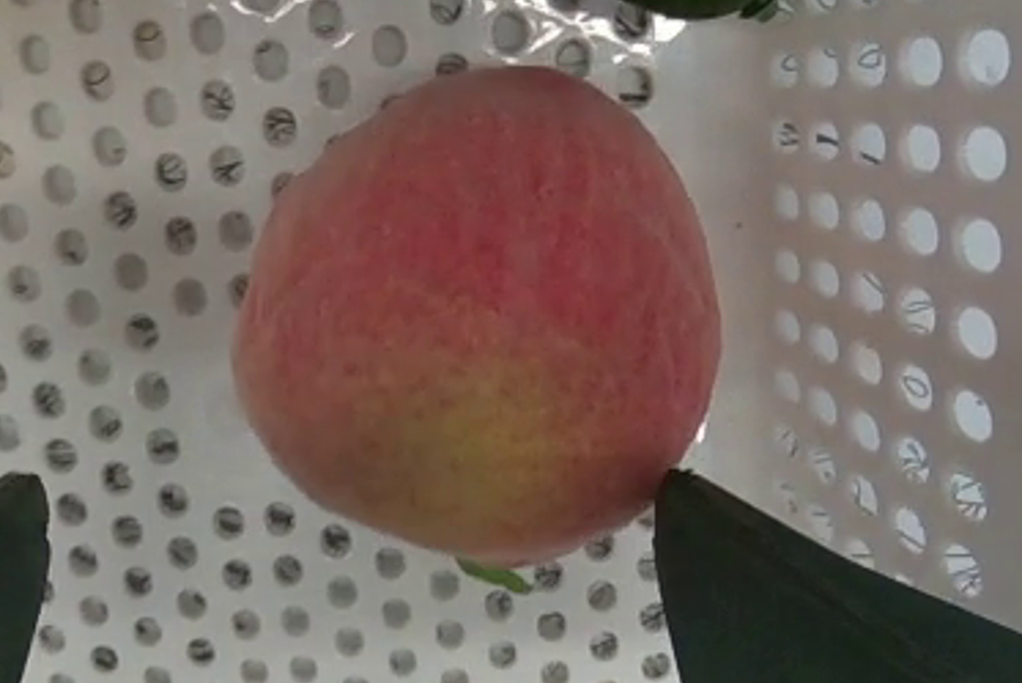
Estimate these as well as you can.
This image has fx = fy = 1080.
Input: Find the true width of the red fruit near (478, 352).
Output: Best guess: 6.6 cm.
